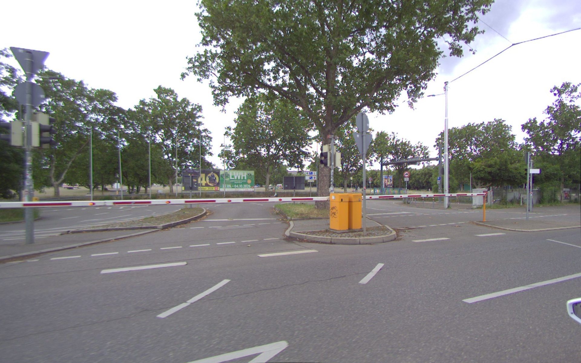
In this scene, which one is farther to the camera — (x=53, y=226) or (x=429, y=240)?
(x=53, y=226)

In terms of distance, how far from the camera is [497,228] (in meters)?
11.1

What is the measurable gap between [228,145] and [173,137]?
8.77 m

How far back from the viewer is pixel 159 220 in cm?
1144

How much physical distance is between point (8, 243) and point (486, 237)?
12981mm

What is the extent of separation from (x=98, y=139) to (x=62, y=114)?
5.27 m

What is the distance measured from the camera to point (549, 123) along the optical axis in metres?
28.5

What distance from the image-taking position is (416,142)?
4953 centimetres

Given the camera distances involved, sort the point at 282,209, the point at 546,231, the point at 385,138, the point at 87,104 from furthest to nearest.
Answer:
the point at 385,138, the point at 87,104, the point at 282,209, the point at 546,231

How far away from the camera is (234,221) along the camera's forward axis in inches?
490

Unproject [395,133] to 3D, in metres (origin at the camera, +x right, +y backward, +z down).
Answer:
(17.34, -50.33, -8.18)

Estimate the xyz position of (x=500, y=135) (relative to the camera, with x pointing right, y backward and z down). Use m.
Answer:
(38.43, -54.96, -8.56)

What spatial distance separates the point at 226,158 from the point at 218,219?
1219 inches

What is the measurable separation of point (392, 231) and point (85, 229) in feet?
31.4

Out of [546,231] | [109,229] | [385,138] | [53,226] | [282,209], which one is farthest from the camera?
[385,138]

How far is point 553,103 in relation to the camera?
1229 inches

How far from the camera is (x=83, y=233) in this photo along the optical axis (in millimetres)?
8693

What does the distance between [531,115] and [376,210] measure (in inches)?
1048

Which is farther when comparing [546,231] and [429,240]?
[546,231]

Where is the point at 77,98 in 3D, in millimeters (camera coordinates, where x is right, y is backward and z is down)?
(-26379, -36529, -9994)

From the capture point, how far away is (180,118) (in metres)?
37.7

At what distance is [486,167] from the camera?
24532 millimetres

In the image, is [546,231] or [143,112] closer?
[546,231]
